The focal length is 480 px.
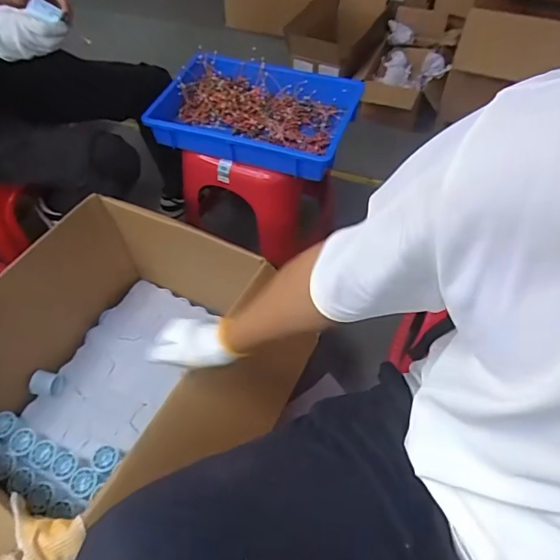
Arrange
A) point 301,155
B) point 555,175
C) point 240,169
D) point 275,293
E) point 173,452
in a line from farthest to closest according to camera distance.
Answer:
point 240,169 → point 301,155 → point 173,452 → point 275,293 → point 555,175

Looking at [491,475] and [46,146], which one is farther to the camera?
[46,146]

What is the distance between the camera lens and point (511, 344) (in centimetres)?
27.7

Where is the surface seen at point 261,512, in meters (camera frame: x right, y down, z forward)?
(-0.016, 0.186, 0.395)

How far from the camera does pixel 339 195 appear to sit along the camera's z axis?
159.6 cm

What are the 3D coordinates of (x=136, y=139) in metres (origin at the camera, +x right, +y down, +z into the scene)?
(-0.434, -0.427, 1.408)

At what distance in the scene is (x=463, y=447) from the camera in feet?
1.317

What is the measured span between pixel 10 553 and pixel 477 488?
59.4cm

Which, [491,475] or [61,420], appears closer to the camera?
[491,475]

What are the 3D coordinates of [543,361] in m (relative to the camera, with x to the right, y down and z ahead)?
(0.136, 0.042, 0.259)

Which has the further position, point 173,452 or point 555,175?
point 173,452

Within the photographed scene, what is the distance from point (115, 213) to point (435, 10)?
199.1 centimetres

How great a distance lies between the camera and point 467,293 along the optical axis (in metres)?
0.292

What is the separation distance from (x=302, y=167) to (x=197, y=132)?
0.246 m

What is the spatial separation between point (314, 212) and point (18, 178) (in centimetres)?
92.3

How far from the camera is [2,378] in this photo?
102.4cm

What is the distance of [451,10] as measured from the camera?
7.631 ft

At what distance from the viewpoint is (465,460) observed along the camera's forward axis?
405 millimetres

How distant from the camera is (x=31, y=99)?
1236mm

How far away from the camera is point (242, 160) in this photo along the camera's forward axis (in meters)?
1.090

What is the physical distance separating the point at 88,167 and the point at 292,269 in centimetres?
64.9

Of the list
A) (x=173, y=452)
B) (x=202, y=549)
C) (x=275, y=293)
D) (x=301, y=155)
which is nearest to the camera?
(x=202, y=549)

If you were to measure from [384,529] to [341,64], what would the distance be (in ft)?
7.391
